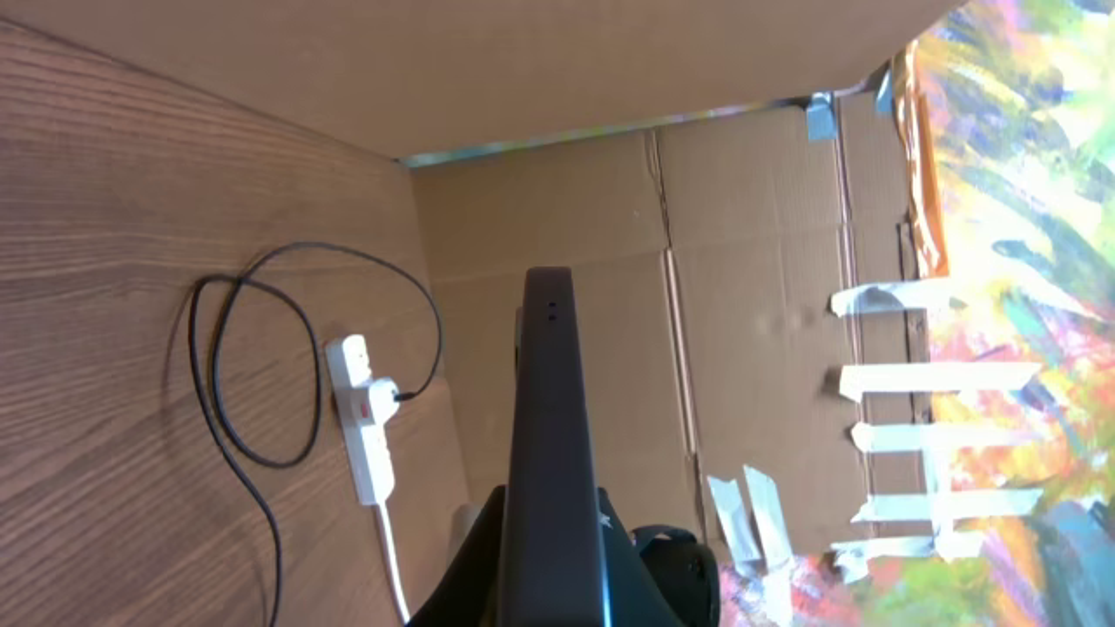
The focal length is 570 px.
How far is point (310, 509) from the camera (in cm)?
58.6
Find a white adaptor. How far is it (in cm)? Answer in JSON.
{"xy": [366, 394], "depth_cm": 65.3}
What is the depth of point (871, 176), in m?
0.943
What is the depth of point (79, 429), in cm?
35.4
